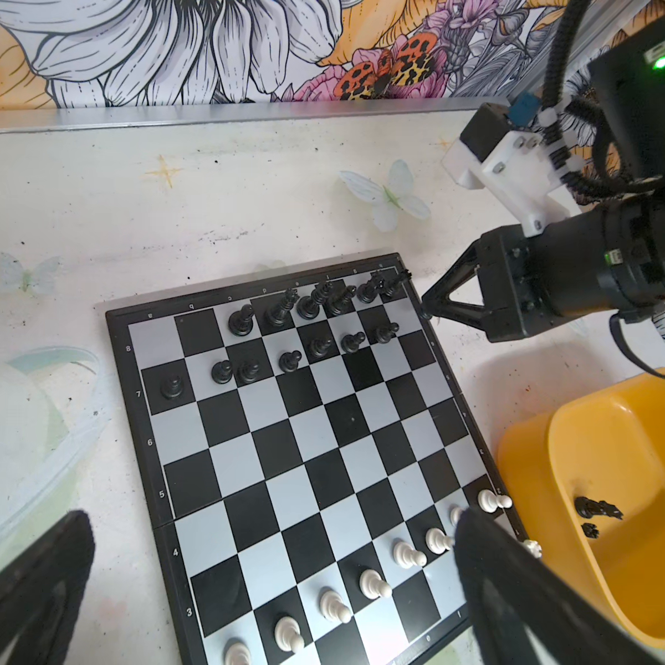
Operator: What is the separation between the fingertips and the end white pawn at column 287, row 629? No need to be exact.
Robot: ~8in
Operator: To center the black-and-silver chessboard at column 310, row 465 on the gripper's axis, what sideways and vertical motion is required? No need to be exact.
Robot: right: 1in and down: 5in
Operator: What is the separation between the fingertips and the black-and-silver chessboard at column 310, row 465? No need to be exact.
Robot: ~8in
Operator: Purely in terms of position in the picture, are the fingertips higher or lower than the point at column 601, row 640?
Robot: higher
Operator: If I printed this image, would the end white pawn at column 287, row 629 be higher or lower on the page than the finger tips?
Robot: lower
